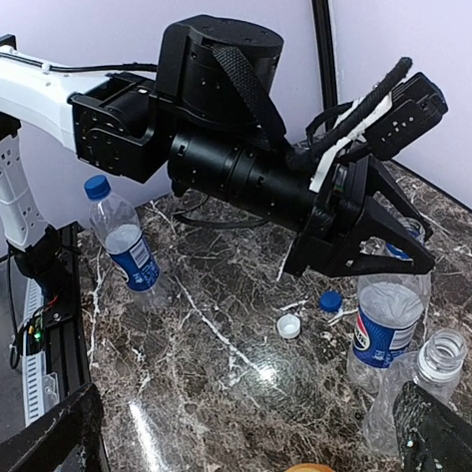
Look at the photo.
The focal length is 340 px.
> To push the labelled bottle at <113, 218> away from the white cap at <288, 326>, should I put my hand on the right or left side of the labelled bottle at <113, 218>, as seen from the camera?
Right
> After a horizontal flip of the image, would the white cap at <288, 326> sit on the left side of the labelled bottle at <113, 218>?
Yes
